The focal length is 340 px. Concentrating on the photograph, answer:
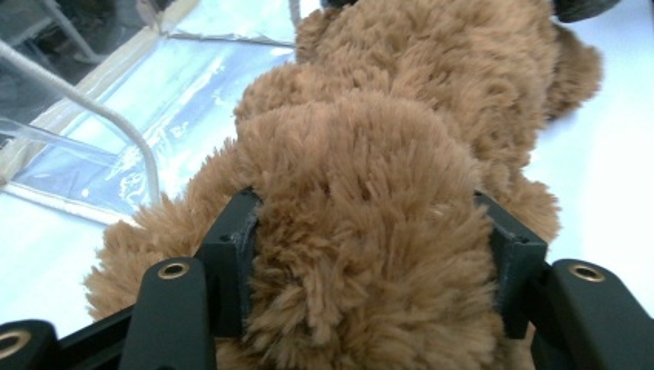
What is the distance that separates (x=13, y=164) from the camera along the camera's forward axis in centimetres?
31.0

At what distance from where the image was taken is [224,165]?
111 millimetres

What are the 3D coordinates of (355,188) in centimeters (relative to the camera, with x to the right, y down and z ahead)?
(0.7, 0.1, 8.7)

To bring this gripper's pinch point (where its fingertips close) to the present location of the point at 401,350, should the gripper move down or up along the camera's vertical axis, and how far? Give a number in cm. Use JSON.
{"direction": "down", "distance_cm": 2.9}

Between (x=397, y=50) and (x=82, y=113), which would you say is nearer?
(x=397, y=50)

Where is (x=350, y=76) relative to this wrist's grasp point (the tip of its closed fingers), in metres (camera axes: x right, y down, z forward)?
(0.002, -0.061, 0.050)

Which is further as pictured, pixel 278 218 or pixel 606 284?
pixel 278 218

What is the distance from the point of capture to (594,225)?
0.20m

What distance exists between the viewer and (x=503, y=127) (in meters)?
0.15

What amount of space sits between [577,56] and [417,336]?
0.24m

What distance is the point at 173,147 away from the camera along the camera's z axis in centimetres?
29.6

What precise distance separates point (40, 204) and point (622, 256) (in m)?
0.42

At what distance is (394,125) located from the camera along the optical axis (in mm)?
95

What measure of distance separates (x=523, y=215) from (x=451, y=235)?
9.6 centimetres

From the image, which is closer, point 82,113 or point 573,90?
point 573,90

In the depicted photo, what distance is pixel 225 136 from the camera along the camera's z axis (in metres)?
0.29

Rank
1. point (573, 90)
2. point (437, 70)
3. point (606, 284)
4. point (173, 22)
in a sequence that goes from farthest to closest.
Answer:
1. point (173, 22)
2. point (573, 90)
3. point (437, 70)
4. point (606, 284)

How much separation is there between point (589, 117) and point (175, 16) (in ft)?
1.44

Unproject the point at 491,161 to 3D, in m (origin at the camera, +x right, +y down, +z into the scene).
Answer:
(0.073, -0.011, 0.148)

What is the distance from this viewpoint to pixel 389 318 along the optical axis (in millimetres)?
75

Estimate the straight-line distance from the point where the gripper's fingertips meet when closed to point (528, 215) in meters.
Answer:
0.10

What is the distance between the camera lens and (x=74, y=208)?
0.877 feet

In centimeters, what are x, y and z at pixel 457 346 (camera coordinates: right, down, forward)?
(2.9, 3.6, 7.3)

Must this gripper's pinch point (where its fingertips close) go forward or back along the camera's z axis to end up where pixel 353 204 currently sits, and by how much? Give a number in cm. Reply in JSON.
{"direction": "back", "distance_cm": 2.8}

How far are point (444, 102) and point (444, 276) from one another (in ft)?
0.31

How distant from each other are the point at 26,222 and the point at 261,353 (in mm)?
301

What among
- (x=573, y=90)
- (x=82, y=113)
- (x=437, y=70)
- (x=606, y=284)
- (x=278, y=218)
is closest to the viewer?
(x=606, y=284)
